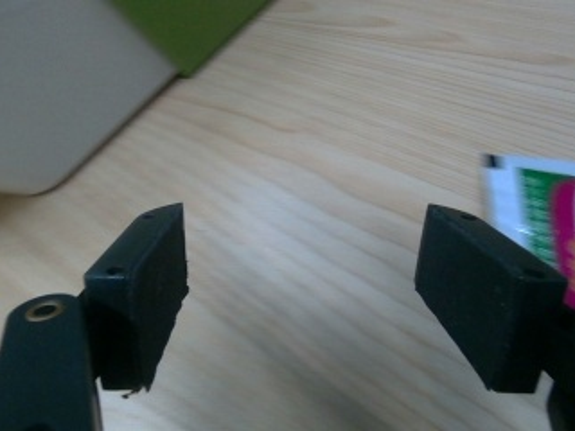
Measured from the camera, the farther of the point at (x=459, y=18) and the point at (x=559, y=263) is the point at (x=459, y=18).
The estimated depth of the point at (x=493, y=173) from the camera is 14.9cm.
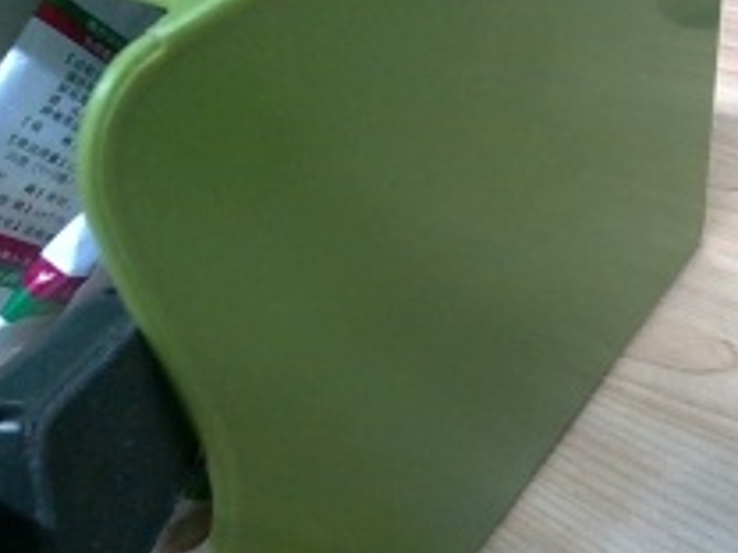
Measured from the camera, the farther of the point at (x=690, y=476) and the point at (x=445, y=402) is the point at (x=690, y=476).
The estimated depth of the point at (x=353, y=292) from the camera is 9.9cm.
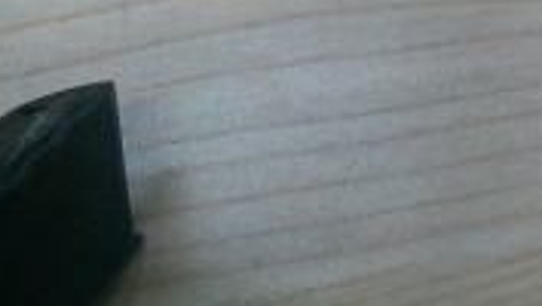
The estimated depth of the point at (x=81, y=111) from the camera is 8.1cm.
